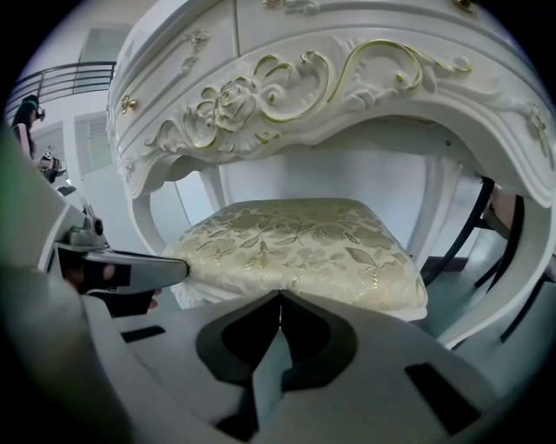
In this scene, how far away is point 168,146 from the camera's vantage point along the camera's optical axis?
0.113 meters

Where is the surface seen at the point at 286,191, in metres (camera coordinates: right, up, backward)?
(0.027, 0.138, -0.544)

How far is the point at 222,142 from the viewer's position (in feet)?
0.306

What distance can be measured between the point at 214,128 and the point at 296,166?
429 mm

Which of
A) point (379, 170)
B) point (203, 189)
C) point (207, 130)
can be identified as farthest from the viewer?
point (203, 189)

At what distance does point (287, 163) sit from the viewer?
481 mm

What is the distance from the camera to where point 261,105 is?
6.8 centimetres

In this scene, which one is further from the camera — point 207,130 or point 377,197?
point 377,197

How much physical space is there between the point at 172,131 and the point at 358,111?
176 millimetres

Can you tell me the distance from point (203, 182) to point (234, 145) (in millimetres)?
572

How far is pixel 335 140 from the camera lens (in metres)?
0.376

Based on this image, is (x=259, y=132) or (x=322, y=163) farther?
(x=322, y=163)

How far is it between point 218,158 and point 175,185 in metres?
0.978

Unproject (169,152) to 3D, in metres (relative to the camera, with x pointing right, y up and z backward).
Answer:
(-0.132, 0.086, -0.118)

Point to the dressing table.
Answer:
[330,79]

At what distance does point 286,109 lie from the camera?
0.217 ft

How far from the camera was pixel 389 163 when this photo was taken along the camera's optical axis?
347 mm

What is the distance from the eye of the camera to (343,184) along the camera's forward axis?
0.445 meters

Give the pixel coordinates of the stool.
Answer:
(300, 244)
